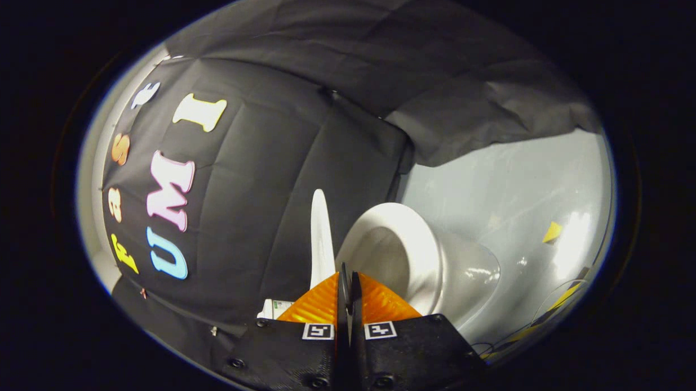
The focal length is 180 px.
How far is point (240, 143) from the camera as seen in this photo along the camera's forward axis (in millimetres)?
573

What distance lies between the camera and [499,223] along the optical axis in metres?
0.364

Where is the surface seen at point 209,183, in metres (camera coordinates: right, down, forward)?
(-0.527, -0.056, 0.561)

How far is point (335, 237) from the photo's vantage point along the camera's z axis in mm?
738

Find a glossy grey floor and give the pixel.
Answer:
[518,204]

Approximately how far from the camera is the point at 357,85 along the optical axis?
2.052ft

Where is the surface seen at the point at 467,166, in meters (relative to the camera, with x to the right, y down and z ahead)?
(0.431, -0.123, 0.561)

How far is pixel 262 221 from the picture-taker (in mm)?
644

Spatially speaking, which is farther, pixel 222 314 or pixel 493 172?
pixel 222 314

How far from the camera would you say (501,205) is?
37.7cm

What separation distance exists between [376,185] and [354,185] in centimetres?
10.6

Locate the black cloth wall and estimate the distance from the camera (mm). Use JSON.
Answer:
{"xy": [253, 204], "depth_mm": 623}

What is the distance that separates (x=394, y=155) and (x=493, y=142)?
44.8cm

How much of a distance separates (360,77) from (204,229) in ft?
3.077

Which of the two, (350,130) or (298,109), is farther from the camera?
(350,130)

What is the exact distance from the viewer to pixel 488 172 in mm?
458

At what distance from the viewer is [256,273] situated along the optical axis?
0.682 m

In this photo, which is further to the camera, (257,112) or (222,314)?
(222,314)

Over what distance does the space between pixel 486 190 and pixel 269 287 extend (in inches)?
38.88

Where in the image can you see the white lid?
[320, 232]
